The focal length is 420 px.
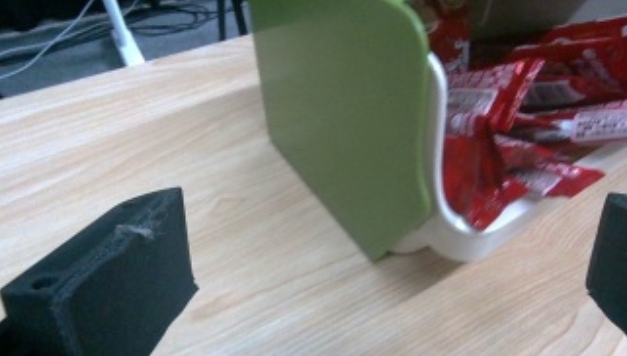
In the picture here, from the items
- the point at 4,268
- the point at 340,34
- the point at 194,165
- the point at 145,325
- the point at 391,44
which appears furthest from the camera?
the point at 194,165

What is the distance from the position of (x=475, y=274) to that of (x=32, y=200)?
0.829 feet

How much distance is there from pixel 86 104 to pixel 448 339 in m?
0.300

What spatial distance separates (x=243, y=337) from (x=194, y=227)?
7.3 cm

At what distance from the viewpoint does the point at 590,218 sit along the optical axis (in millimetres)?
223

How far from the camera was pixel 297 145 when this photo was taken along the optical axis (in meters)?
0.245

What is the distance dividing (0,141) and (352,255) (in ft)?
0.831

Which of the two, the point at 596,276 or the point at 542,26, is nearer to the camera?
the point at 596,276

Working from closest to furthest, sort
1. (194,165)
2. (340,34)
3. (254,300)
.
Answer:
(340,34) → (254,300) → (194,165)

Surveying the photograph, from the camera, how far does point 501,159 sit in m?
0.156

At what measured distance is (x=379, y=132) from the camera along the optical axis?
0.527 feet

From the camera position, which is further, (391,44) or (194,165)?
(194,165)

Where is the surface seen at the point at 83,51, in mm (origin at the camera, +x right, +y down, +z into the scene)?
(-890, -488, 1728)

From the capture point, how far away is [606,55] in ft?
0.542

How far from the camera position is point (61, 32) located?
70.34 inches

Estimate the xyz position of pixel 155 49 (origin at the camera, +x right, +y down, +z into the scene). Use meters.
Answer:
(-0.603, -0.490, 1.691)

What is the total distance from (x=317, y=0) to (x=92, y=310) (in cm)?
14.1

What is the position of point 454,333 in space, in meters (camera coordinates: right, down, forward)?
(0.063, 0.070, 0.182)

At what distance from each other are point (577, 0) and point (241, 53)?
10.37 inches

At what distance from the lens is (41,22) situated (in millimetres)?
1838

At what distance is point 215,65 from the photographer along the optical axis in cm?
36.5

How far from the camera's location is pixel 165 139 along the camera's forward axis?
295 mm

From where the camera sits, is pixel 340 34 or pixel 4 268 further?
pixel 4 268
